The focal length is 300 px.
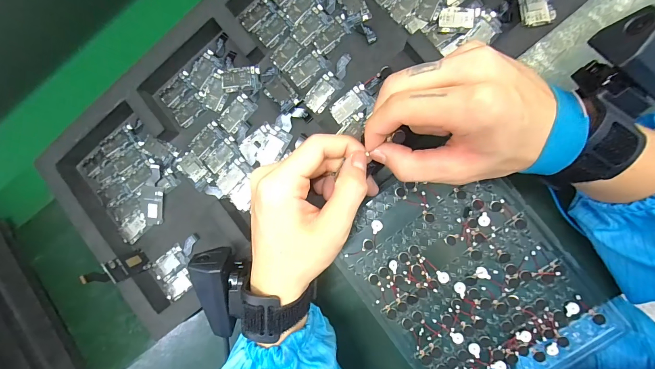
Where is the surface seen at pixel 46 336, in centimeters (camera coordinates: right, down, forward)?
(-29.9, 16.1, 32.3)

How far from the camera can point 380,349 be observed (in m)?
0.292

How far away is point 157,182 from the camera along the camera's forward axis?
30.6cm

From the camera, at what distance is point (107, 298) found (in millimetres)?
337

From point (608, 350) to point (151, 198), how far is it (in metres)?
0.517

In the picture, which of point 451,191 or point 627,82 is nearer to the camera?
point 627,82

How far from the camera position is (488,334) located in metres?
0.270

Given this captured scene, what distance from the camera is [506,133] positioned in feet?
0.554

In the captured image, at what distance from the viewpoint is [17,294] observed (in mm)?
323

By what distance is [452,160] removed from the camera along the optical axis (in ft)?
0.621

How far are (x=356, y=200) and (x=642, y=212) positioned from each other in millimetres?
193

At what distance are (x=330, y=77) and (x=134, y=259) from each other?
0.264 m

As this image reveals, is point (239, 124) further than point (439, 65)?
Yes

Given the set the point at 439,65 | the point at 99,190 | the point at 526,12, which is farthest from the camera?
the point at 99,190

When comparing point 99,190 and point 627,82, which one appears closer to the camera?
point 627,82

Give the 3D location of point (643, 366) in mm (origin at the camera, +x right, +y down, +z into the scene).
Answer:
(332, 192, 319)

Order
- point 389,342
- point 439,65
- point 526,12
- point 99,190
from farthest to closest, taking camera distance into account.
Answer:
point 99,190
point 389,342
point 526,12
point 439,65

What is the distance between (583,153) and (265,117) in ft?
0.805

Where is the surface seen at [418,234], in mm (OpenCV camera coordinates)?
(84, 47, 282)

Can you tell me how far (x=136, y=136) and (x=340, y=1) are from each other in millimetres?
244

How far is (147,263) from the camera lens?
0.309 metres

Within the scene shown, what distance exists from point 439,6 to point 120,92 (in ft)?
1.007

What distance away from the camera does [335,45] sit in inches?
11.10
